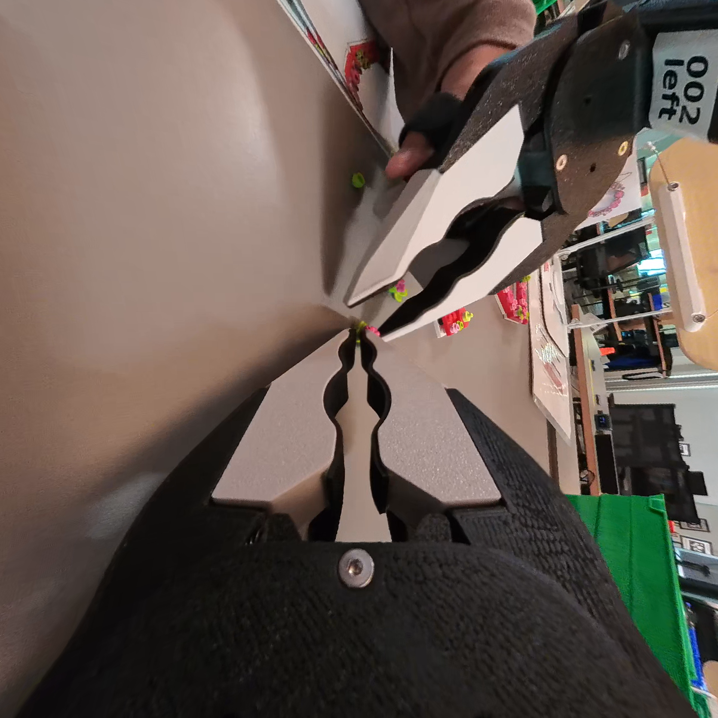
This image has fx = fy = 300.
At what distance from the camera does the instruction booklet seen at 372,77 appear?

Approx. 20 cm

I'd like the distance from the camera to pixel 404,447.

Approx. 8 cm

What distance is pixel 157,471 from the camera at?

Approx. 9 cm

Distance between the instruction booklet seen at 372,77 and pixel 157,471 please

Approx. 26 cm

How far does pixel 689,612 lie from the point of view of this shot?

Approx. 115 cm

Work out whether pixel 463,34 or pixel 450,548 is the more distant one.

Pixel 463,34

